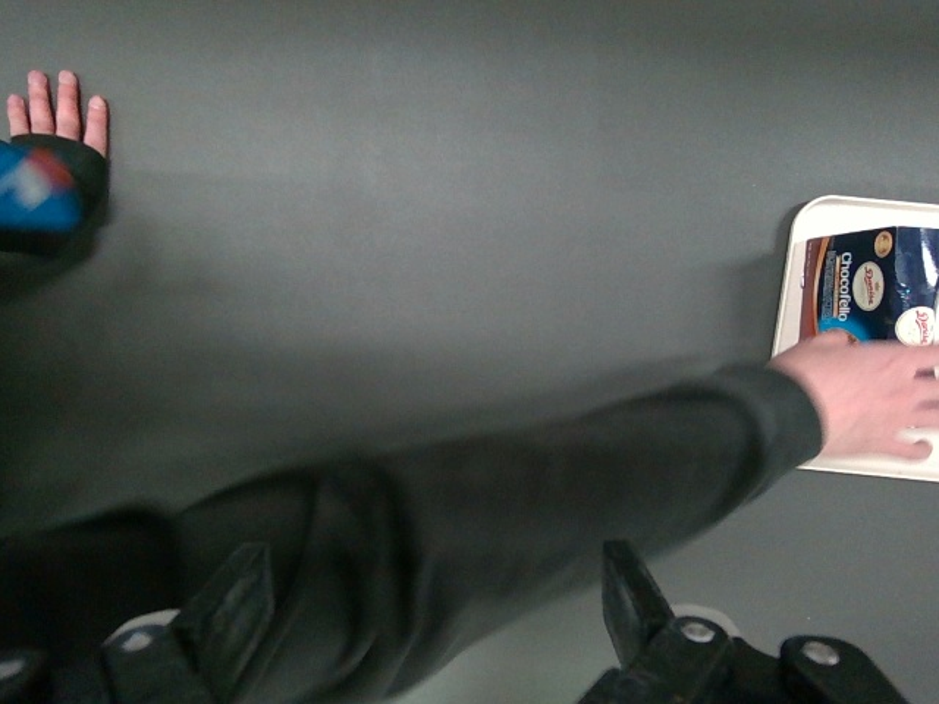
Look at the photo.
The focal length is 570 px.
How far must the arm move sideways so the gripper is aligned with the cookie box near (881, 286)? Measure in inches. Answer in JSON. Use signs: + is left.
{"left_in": -12.9}

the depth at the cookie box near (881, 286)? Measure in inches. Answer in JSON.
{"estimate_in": 17.1}

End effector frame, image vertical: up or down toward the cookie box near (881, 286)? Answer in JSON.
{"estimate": "up"}

